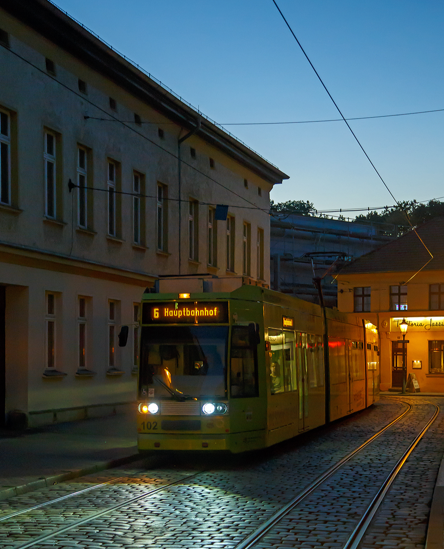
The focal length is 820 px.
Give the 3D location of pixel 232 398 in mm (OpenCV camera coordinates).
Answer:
(166, 1903, 12646)

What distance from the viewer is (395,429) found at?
65.7 feet

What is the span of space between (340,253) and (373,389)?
4.92 m

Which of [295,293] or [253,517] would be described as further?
[295,293]

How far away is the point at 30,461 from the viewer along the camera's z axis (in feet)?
42.4

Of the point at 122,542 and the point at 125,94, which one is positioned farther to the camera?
the point at 125,94

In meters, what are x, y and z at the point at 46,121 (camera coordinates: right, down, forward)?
(-4.19, -3.66, 19.59)

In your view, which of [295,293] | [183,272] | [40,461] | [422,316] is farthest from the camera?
[295,293]

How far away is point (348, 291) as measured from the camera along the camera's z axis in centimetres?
4991

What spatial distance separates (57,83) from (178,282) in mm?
8654

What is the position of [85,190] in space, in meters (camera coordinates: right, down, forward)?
(-3.65, -2.24, 21.86)

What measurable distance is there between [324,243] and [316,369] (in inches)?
1821

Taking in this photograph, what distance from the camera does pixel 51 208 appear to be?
2013 cm

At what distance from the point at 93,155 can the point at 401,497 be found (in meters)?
14.5

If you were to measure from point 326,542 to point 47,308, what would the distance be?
13694mm

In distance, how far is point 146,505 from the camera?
30.7ft

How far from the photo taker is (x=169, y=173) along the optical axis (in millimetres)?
27113

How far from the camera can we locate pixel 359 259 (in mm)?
49991

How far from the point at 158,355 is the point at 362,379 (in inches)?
537

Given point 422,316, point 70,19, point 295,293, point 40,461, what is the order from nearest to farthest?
1. point 40,461
2. point 70,19
3. point 422,316
4. point 295,293

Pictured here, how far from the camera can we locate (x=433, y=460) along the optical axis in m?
13.9

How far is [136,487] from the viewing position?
10.8 meters

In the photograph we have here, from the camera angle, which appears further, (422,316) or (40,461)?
(422,316)
